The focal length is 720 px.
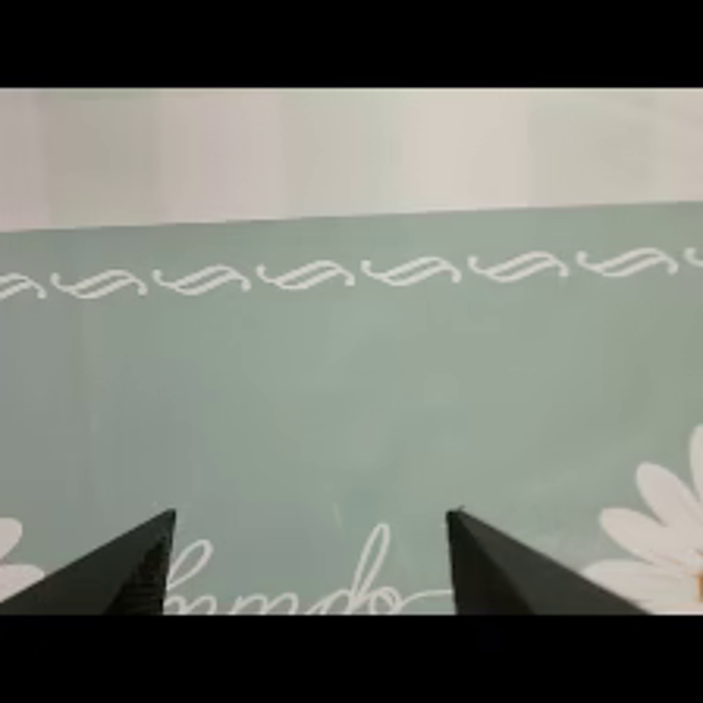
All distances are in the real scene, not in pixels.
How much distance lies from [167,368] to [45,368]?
0.151 ft

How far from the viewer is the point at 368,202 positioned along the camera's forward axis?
0.829 feet

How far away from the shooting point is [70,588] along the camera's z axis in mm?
141

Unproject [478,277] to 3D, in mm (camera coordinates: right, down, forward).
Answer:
(62, -40, 256)

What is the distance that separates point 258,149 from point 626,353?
14.9 cm

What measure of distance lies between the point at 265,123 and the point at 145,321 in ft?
0.268

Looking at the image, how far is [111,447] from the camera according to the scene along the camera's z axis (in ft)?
0.894

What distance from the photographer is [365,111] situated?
246mm

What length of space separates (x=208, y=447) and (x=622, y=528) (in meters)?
0.160

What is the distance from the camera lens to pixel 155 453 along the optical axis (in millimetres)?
272

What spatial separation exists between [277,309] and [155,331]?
0.046 metres

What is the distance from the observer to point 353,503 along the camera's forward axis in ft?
0.897

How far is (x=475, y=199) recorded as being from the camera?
9.88 inches

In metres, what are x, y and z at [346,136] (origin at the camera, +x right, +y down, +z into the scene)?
(0.014, -0.088, 0.248)

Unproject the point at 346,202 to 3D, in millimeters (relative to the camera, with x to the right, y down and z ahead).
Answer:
(15, -66, 253)

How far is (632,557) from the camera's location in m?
0.275

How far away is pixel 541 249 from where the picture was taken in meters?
0.253

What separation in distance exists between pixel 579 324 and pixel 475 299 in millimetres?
38
